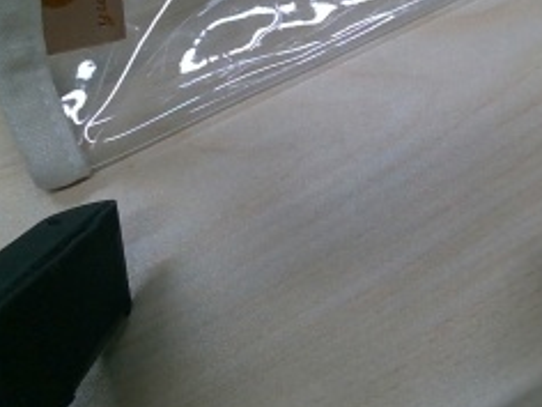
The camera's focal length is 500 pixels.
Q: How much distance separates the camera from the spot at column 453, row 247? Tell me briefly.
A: 103mm, roughly.
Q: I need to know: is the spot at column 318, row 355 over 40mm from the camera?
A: Yes.
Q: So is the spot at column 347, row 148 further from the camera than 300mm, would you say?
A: No.
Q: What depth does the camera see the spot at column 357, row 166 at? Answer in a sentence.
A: The camera is 113mm from the spot at column 357, row 166.
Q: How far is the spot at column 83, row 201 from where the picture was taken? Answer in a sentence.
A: The depth is 117mm.
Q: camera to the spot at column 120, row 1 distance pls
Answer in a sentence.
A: The camera is 106mm from the spot at column 120, row 1.
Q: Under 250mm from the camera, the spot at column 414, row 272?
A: Yes.
